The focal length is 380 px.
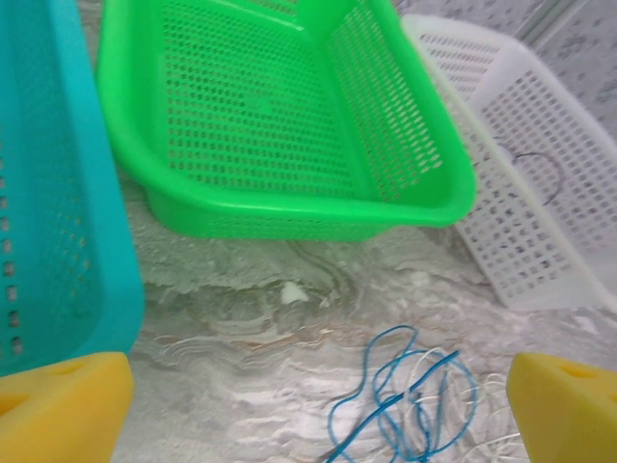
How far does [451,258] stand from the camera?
15.21 inches

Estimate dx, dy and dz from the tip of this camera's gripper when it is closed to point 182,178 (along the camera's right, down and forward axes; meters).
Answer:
(-0.064, -0.061, 0.089)

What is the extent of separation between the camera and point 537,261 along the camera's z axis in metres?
0.32

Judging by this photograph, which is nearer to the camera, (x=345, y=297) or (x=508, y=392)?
(x=508, y=392)

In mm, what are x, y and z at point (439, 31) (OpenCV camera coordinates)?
(141, -225, 421)

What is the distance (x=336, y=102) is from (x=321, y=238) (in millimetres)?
192

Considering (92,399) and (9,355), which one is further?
(9,355)

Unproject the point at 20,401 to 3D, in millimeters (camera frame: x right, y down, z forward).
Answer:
(-55, 32, 70)

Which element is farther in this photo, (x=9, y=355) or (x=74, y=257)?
(x=9, y=355)

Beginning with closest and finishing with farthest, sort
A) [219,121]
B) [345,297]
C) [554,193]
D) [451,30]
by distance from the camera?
[345,297] → [219,121] → [451,30] → [554,193]

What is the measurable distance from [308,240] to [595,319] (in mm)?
371

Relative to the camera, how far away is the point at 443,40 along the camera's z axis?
1.424ft

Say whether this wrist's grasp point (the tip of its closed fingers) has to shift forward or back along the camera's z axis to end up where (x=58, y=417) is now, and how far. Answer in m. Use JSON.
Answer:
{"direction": "back", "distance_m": 0.023}

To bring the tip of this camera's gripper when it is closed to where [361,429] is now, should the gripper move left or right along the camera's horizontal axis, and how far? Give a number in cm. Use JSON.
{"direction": "right", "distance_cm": 3.1}

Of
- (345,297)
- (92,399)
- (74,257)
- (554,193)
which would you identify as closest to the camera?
(92,399)

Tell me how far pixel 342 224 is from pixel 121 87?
0.16 metres

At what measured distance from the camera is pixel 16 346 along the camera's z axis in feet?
0.65

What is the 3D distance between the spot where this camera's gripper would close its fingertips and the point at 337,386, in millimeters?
188

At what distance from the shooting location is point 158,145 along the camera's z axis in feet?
0.97

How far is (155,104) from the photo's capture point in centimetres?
31.2

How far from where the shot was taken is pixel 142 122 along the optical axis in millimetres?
275

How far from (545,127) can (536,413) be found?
535 millimetres

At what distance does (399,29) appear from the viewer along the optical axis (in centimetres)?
37.4

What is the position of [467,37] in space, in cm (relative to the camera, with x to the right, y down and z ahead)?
(18.6, -23.5, 45.2)

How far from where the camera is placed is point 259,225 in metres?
0.25

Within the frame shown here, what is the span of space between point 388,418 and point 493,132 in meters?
0.45

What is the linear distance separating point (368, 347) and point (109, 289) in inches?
8.16
